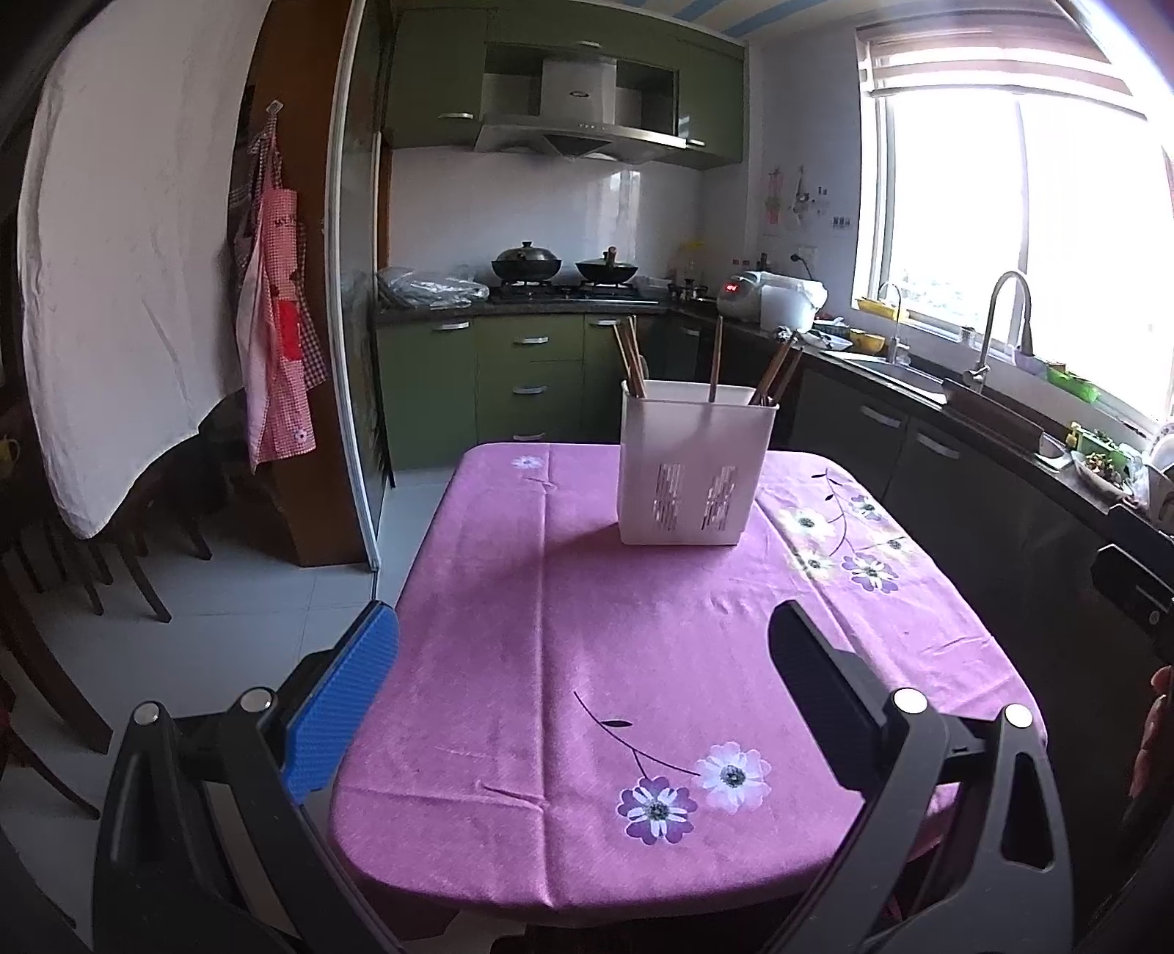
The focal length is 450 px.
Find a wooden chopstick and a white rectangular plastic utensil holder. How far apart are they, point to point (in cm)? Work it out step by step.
Wooden chopstick: at (784, 349), depth ≈ 40.1 cm
White rectangular plastic utensil holder: at (690, 455), depth ≈ 40.6 cm
Offset in the image plane ≈ 14.6 cm
Depth offset = 40.6 - 40.1 = 0.5 cm
Total distance = sqrt(offset in the image plane^2 + depth offset^2) = sqrt(14.6^2 + 0.5^2) = 14.6 cm
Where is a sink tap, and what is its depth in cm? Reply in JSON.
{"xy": [894, 343], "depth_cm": 123.8}
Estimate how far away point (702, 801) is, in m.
0.219
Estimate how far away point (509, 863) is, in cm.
18.0
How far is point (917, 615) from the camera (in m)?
0.352
